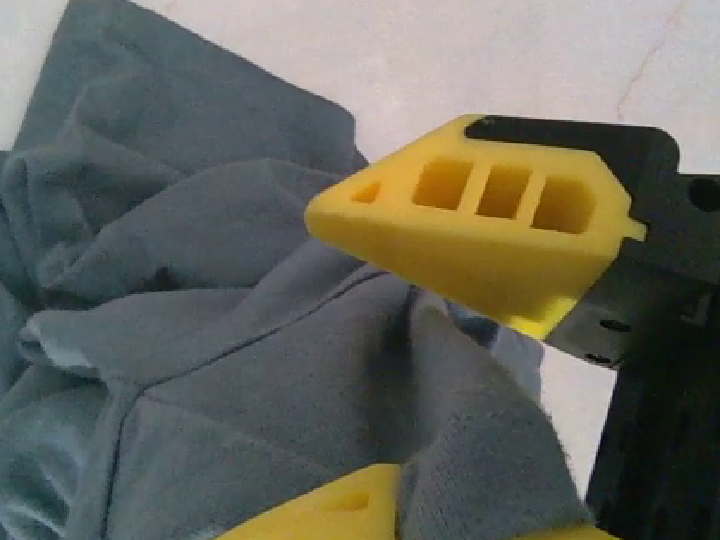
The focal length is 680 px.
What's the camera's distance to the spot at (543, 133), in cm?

12.1 cm

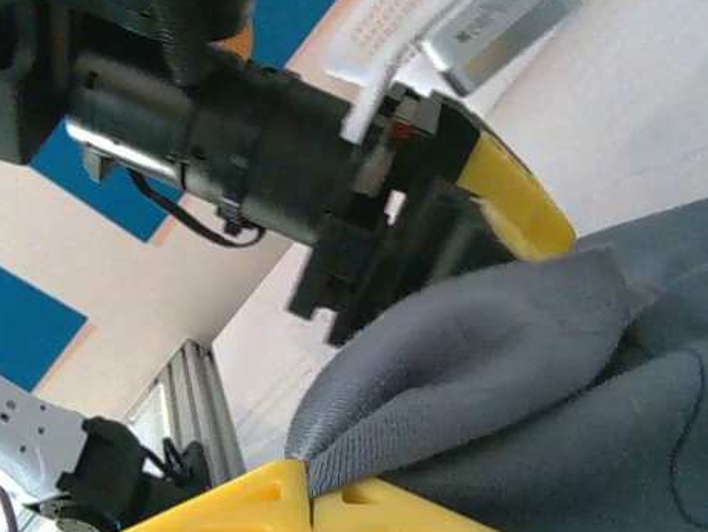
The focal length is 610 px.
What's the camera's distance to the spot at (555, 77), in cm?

53.1 cm

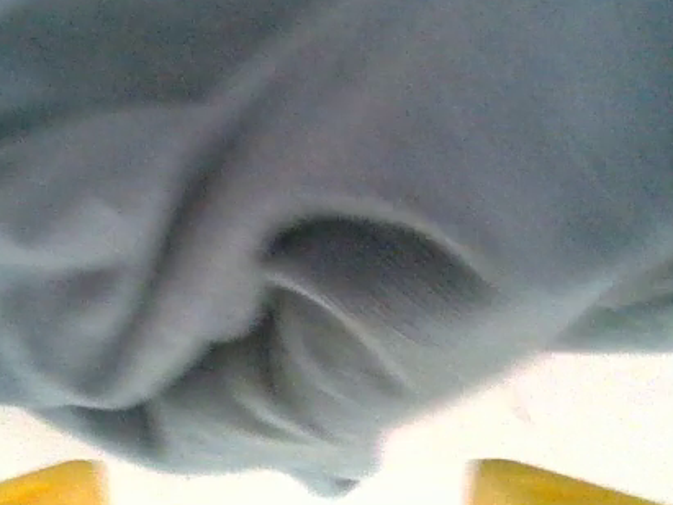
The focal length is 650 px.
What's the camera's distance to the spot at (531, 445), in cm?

32.3 cm

